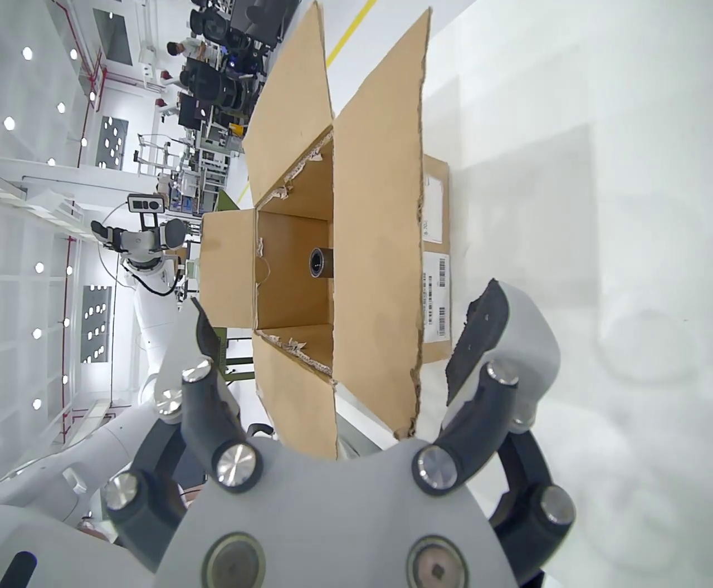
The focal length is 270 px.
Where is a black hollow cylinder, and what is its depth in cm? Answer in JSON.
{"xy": [320, 258], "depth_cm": 45.3}
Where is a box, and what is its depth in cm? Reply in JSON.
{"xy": [340, 184], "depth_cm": 21.1}
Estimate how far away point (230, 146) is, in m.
4.310
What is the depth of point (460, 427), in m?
0.066
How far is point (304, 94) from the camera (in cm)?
25.6
